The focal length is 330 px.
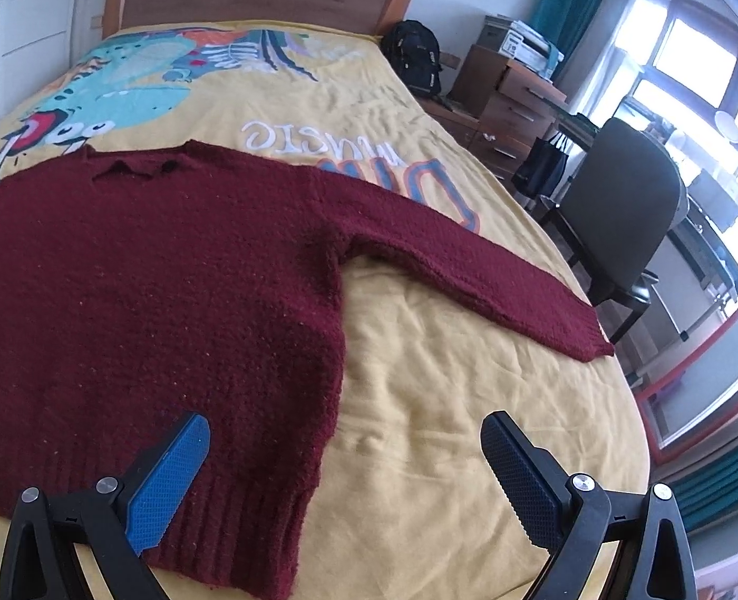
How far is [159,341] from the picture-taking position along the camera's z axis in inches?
7.64

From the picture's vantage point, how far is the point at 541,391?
294mm

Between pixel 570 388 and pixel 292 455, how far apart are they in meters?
0.307

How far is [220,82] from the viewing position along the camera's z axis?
1.984 ft

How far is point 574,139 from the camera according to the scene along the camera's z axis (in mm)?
1141

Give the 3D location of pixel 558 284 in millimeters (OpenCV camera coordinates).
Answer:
(286, -26, 431)

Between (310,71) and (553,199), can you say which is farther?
(553,199)

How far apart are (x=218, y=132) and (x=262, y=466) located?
46.8cm

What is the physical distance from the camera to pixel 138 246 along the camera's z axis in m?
0.235

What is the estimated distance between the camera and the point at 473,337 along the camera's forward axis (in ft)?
0.991

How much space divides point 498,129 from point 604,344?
5.068 ft

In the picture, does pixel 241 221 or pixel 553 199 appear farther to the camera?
pixel 553 199

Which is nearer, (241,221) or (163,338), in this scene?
(163,338)

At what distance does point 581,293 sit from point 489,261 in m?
0.233

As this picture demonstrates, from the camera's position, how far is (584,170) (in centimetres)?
86.1

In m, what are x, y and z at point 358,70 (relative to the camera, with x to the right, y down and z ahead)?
(-0.025, -0.860, 0.996)

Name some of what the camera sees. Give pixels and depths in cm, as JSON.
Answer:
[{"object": "yellow bedspread", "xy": [434, 396], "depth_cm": 25.1}, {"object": "maroon sweater", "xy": [133, 296], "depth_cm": 20.6}]

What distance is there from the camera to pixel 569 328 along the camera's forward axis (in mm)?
364
